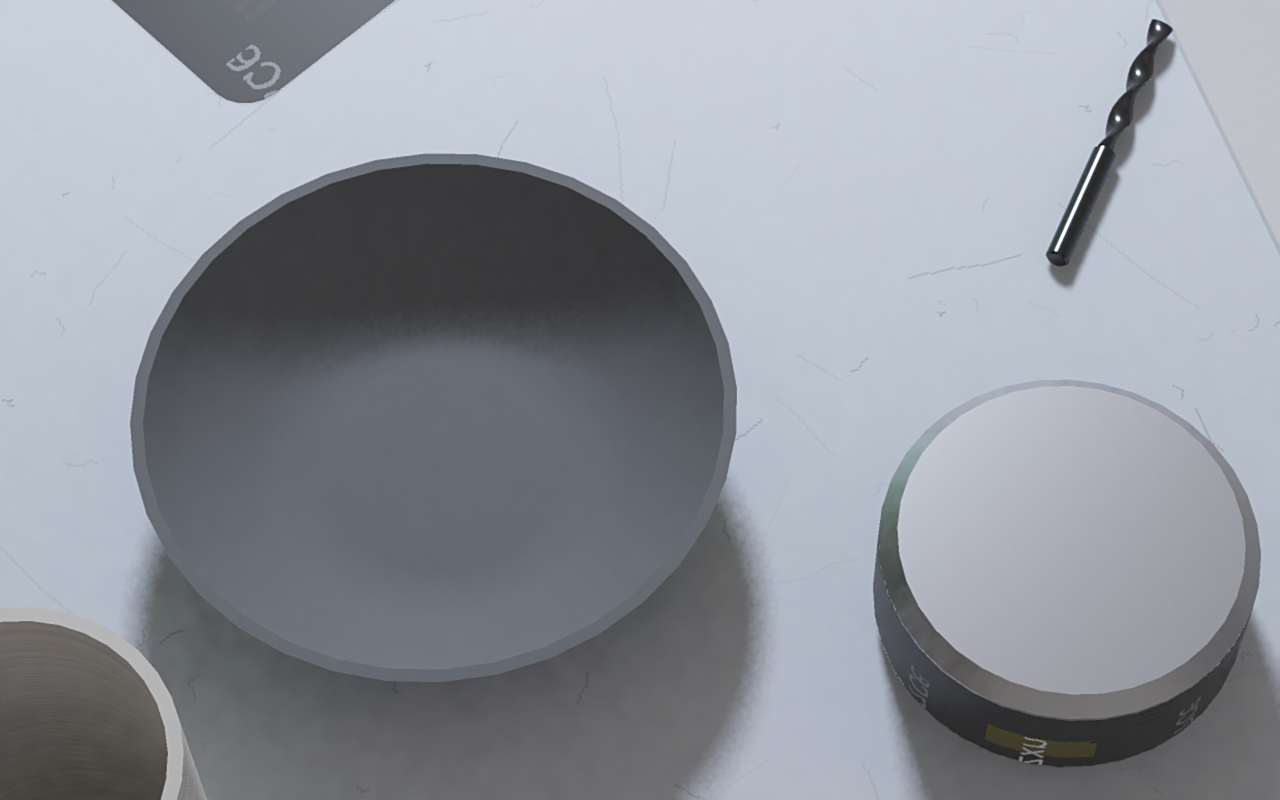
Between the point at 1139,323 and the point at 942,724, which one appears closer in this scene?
the point at 942,724

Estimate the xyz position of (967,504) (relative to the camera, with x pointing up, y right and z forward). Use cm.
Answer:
(-2.3, 7.3, 71.9)

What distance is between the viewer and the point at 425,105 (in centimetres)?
81.7

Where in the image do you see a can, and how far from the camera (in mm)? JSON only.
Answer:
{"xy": [1064, 573], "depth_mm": 710}

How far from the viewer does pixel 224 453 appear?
2.478ft

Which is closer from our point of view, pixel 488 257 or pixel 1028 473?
pixel 1028 473

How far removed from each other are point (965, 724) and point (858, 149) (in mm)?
164

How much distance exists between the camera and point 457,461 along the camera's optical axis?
762 millimetres

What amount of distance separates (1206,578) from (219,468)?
0.749ft

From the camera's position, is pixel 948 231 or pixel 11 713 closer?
pixel 11 713

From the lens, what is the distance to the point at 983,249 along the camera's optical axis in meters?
0.793

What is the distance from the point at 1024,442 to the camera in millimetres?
726

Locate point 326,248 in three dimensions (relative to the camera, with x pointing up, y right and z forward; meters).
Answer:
(0.036, -0.075, 0.774)

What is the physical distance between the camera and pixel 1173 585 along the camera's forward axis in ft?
2.323

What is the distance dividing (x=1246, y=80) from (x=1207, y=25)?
0.124 feet

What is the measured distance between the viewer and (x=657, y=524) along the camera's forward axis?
739 millimetres

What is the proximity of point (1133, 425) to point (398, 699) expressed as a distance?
0.178 m

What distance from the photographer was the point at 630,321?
30.19 inches
